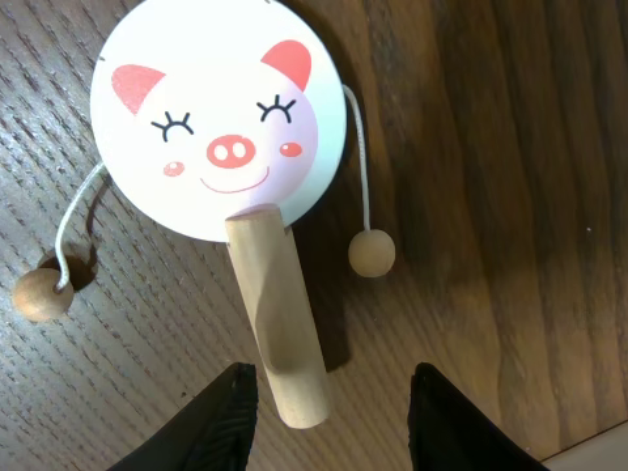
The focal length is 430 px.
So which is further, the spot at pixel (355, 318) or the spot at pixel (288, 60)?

the spot at pixel (355, 318)

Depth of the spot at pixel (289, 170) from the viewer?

~9 centimetres

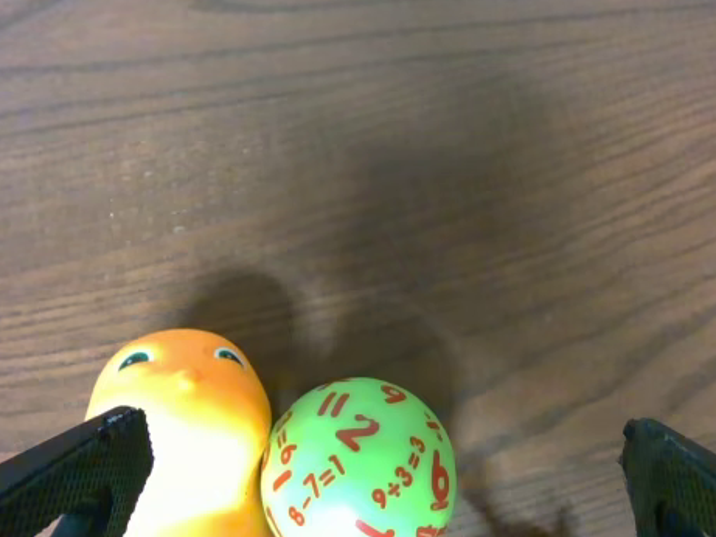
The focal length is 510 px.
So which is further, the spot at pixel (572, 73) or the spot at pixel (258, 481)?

the spot at pixel (572, 73)

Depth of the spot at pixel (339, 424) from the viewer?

~15 centimetres

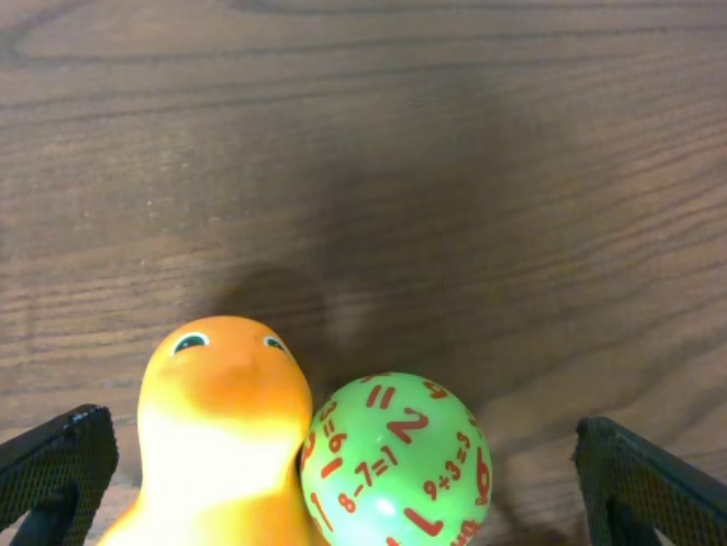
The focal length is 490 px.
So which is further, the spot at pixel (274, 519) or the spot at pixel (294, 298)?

the spot at pixel (294, 298)

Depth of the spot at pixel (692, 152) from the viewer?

~25 centimetres

